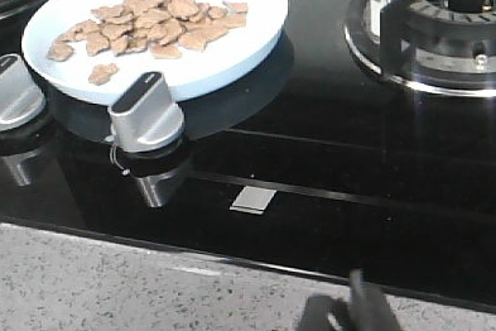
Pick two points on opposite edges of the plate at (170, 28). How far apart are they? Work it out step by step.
Actual size ≈ 18.2 cm
Edges: (22, 36), (283, 22)
Apparent size = √((283 - 22)² + (36 - 22)²) = 261 px
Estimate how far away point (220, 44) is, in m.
0.447
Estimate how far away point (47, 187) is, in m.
0.357
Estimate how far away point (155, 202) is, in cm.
34.2
